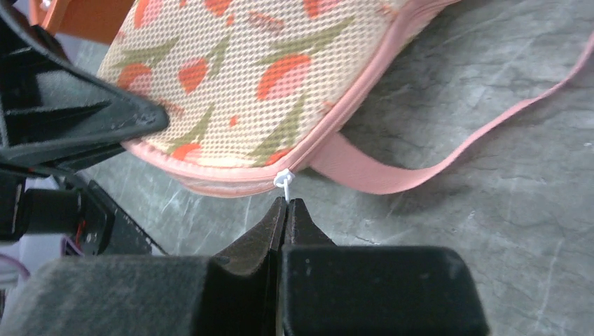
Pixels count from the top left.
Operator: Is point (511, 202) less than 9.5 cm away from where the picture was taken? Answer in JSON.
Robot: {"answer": false}
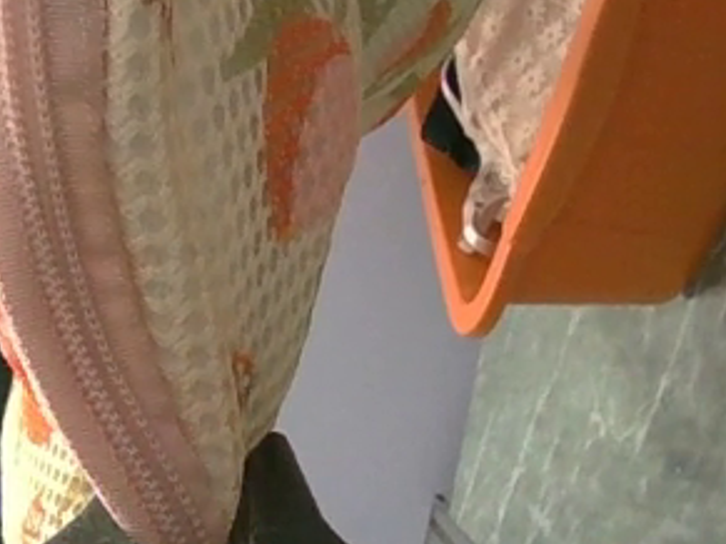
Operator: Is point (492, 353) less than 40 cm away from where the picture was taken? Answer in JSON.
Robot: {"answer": false}
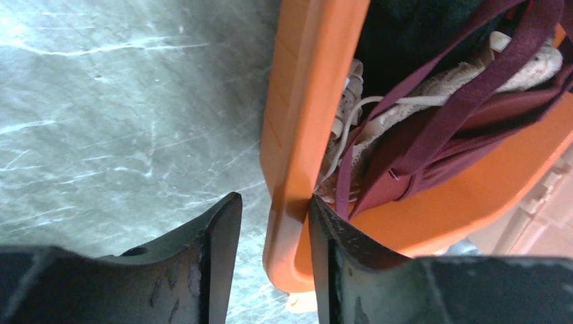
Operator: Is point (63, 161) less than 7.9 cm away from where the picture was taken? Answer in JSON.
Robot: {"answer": false}
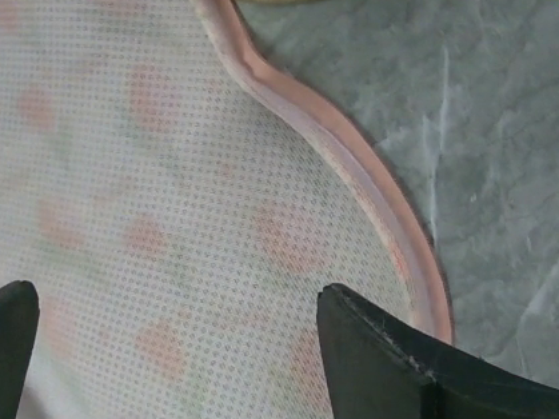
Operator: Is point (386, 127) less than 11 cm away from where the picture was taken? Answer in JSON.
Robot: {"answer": false}
